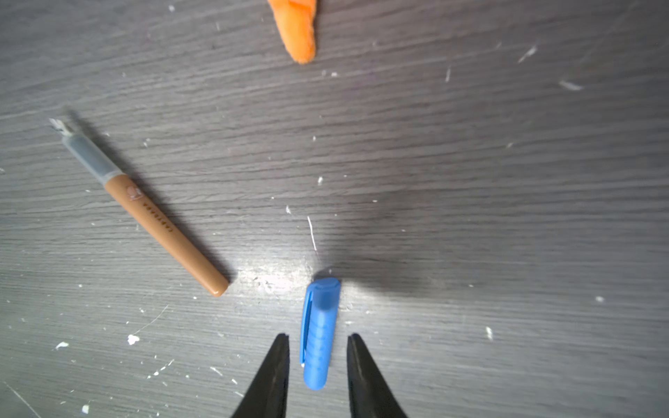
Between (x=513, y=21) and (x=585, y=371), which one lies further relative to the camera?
(x=585, y=371)

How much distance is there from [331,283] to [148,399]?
179mm

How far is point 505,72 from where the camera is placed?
8.4 cm

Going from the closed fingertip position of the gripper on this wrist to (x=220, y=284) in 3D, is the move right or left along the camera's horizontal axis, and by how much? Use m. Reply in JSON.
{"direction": "left", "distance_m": 0.052}

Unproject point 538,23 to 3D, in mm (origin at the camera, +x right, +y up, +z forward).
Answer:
(74, 60, 79)

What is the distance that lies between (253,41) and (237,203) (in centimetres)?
6.9

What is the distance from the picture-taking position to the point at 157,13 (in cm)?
10.5

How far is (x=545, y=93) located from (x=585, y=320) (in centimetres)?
8.9

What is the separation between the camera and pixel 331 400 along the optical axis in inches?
5.44

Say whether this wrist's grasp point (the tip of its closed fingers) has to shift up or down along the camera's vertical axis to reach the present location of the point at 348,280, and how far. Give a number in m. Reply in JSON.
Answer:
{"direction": "up", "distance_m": 0.018}

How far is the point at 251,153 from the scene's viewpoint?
11.2cm

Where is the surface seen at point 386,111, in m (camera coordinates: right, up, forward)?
(0.027, 0.038, 0.095)

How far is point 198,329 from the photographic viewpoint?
147 mm

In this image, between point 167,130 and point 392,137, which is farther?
point 167,130

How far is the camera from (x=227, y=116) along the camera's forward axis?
0.361ft

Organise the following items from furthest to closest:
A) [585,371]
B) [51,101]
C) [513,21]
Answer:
[51,101] → [585,371] → [513,21]

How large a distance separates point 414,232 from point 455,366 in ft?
0.226

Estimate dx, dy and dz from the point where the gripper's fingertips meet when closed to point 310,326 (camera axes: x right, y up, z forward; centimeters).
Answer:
(-0.3, -0.1, 1.8)

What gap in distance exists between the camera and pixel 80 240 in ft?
0.494

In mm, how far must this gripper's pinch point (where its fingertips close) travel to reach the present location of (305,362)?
33

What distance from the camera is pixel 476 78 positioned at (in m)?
0.087

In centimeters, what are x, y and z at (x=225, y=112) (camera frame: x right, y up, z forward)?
(-4.4, 4.3, 11.0)

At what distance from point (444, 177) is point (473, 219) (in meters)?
0.021

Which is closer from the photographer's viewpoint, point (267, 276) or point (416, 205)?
point (416, 205)

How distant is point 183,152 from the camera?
11.9cm

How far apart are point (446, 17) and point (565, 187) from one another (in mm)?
75

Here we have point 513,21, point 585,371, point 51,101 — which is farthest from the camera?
point 51,101
